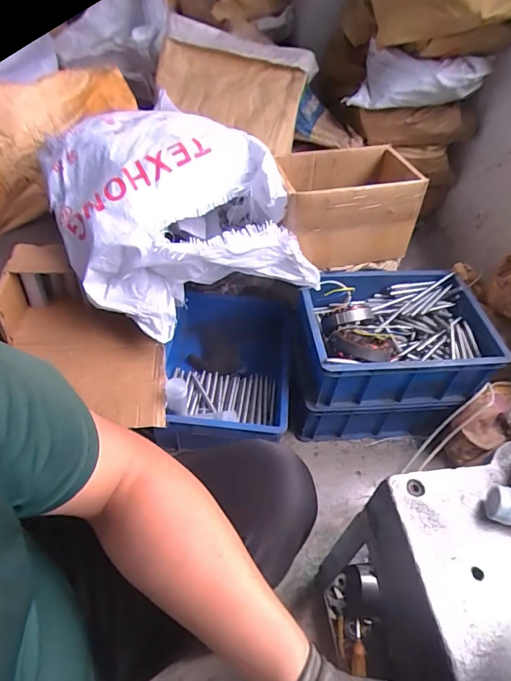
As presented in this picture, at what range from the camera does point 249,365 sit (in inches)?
45.09

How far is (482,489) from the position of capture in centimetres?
52.6

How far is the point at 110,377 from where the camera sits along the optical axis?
99.0 cm

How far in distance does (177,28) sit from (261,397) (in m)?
1.15

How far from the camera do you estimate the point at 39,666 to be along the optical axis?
0.33m

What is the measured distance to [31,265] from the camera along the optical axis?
1001 millimetres

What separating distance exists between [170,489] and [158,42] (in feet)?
4.76

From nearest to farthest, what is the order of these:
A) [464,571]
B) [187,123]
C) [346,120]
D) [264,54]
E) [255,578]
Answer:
[255,578], [464,571], [187,123], [264,54], [346,120]

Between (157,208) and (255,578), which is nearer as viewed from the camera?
(255,578)

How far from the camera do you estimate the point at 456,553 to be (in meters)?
0.48

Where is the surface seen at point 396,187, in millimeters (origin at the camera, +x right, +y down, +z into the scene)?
(306, -332, 944)

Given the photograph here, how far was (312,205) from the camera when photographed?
0.92 meters

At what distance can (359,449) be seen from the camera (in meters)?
1.06

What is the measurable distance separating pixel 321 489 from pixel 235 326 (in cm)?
46.6

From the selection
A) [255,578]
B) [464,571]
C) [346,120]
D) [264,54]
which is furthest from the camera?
[346,120]

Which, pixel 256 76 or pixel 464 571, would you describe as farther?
pixel 256 76

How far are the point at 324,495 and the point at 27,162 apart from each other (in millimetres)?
1311

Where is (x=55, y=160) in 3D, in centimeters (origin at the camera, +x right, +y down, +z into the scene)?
(-47.1, -42.3, 102.9)

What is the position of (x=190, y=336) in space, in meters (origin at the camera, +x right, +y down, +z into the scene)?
(-0.178, -0.010, 1.187)

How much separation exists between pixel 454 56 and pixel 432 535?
4.612 ft

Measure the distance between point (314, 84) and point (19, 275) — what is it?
114.0 cm

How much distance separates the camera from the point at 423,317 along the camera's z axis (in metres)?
1.03

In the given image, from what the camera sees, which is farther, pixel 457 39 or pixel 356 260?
pixel 457 39
